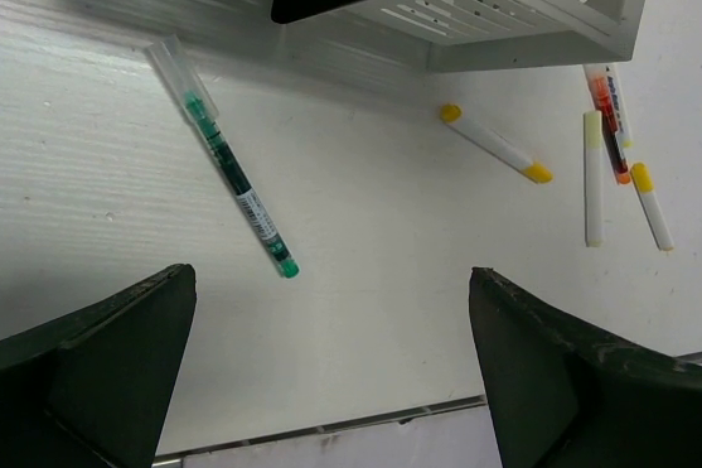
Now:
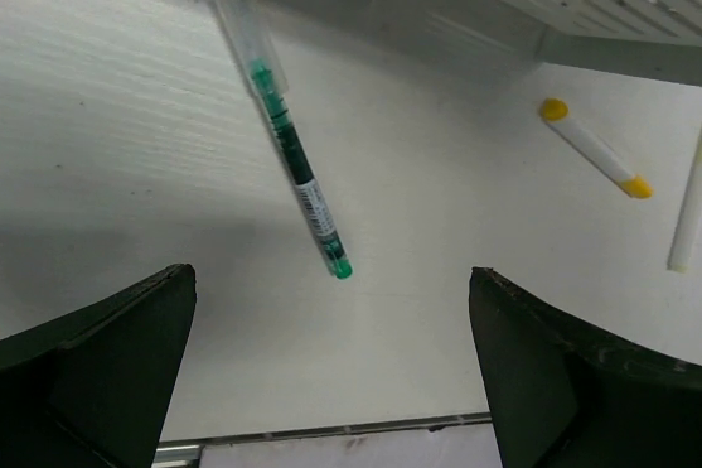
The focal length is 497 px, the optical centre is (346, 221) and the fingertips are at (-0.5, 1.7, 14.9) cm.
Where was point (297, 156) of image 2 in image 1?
[234, 169]
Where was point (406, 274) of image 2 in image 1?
[348, 269]
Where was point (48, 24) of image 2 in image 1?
[10, 79]
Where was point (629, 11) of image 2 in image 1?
[472, 15]
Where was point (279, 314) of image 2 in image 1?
[237, 317]
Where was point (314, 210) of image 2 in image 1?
[256, 216]
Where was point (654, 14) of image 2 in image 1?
[489, 13]
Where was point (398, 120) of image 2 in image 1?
[318, 133]
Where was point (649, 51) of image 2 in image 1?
[506, 46]
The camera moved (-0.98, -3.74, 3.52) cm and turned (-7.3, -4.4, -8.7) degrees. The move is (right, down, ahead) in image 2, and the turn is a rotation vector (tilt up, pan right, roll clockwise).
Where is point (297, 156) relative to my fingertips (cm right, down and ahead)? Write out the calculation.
Match in image 1: (234, 169)
Lens distortion: small
Corrected for the turn = (234, 169) rotated by (7.3, 4.4, 8.7) degrees = (285, 91)
Disparity in y = 91 − 156 = -65 px
Pixels from centre = 91 − 221 = -130 px
Depth = (focal length × move down − pixels from centre × move ahead) ÷ disparity = (497 × (-3.74) − (-130) × 3.52) ÷ (-65) = (-1858.78 − (-457.6)) ÷ (-65) = -1401.18 ÷ (-65) = 21.6 cm
Right of the camera = (x − centre x) × depth ÷ focal length = (297 − 346) × 21.6 ÷ 497 = -2.1 cm
Down from the camera = (y − centre y) × depth ÷ focal length = (156 − 221) × 21.6 ÷ 497 = -2.8 cm
Offset = (right, down, depth) − fingertips = (-2.1, -2.8, 21.6) − (-0.5, 1.7, 14.9) = (-1.6, -4.5, 6.7) cm
Would closing now pinch that exact spot? no
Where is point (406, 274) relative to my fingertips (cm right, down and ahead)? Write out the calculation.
Match in image 1: (348, 269)
Lens distortion: small
Corrected for the turn = (348, 269) rotated by (7.3, 4.4, 8.7) degrees = (384, 208)
Disparity in y = 208 − 274 = -66 px
Pixels from centre = 208 − 221 = -13 px
Depth = (focal length × move down − pixels from centre × move ahead) ÷ disparity = (497 × (-3.74) − (-13) × 3.52) ÷ (-66) = (-1858.78 − (-45.76)) ÷ (-66) = -1813.02 ÷ (-66) = 27.5 cm
Right of the camera = (x − centre x) × depth ÷ focal length = (406 − 346) × 27.5 ÷ 497 = 3.3 cm
Down from the camera = (y − centre y) × depth ÷ focal length = (274 − 221) × 27.5 ÷ 497 = 2.9 cm
Offset = (right, down, depth) − fingertips = (3.3, 2.9, 27.5) − (-0.5, 1.7, 14.9) = (3.8, 1.2, 12.6) cm
Would closing now pinch that exact spot? no
